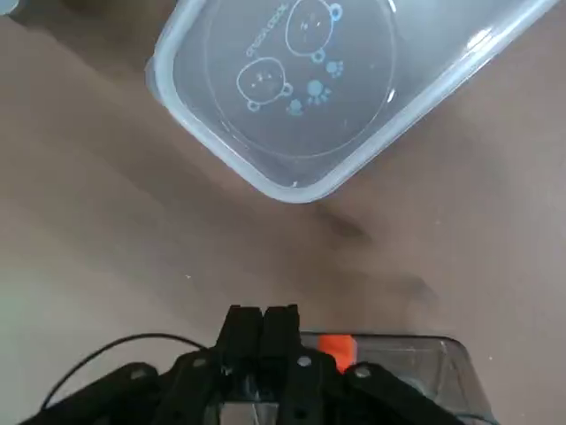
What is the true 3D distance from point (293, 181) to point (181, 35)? Approx. 3.6 inches
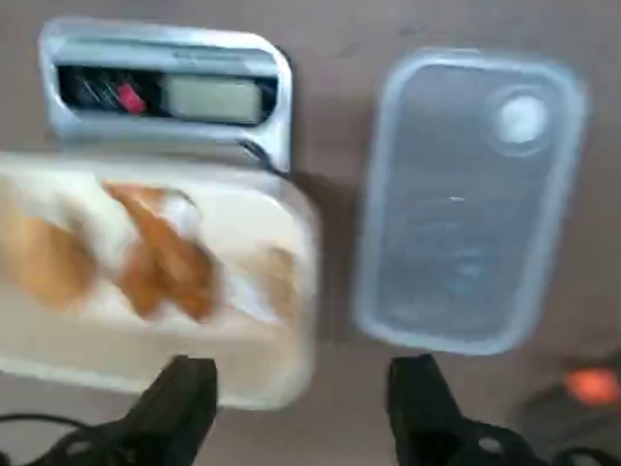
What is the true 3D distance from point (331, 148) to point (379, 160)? Approx. 1.2 inches
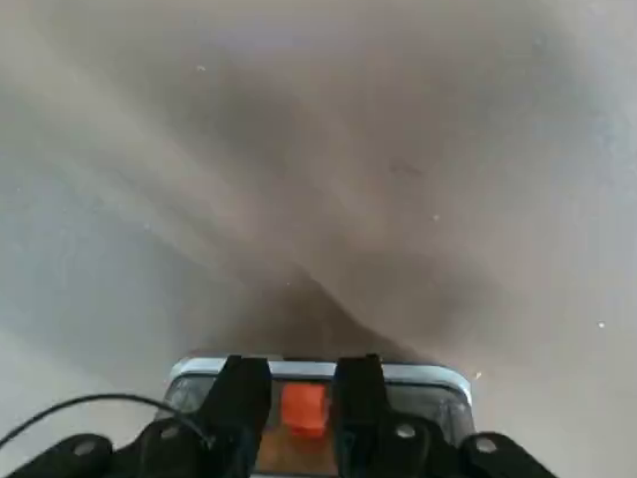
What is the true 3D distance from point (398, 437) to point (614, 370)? Approx. 4.9 inches
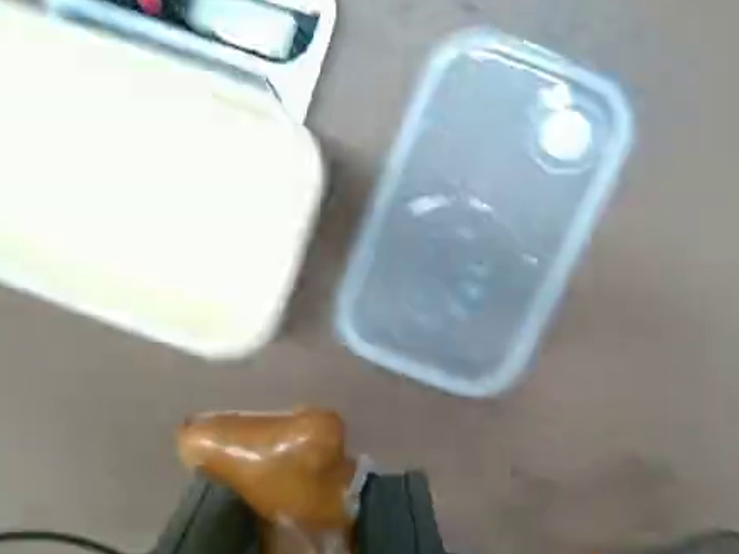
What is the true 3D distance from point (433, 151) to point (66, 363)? Approx. 10.5 inches
